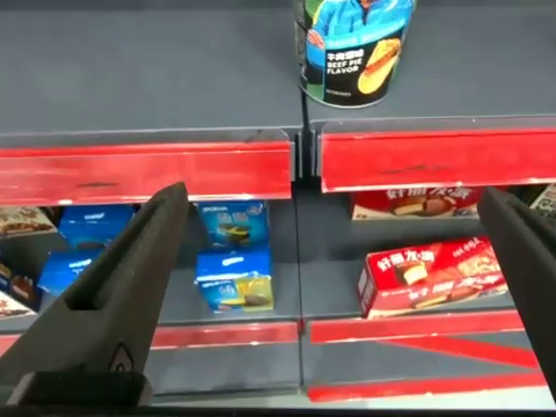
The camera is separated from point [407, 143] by 232 millimetres.
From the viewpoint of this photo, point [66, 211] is 498 millimetres away.
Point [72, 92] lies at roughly 270 millimetres from the camera.
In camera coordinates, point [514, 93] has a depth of 237 millimetres.
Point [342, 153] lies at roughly 237 millimetres from the camera.
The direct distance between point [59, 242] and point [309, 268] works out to 363 millimetres.
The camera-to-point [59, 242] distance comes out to 570 millimetres.
